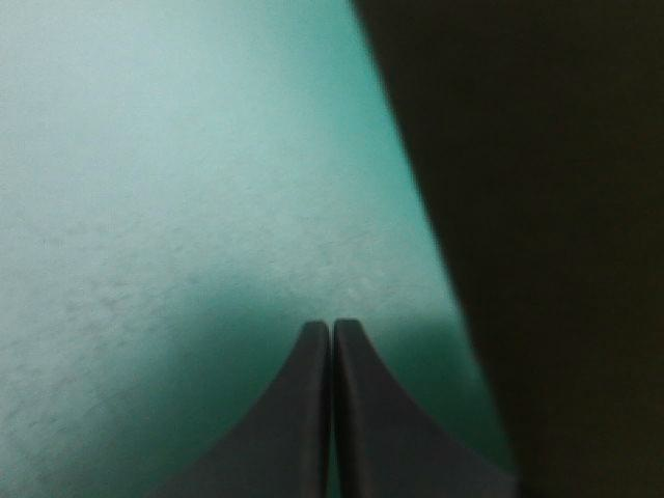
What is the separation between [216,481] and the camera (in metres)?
0.061

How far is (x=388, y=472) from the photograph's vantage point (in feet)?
0.205

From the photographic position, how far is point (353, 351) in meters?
0.101

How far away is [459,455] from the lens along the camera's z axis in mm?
68

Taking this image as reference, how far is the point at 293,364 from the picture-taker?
0.315ft

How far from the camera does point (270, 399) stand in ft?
0.277
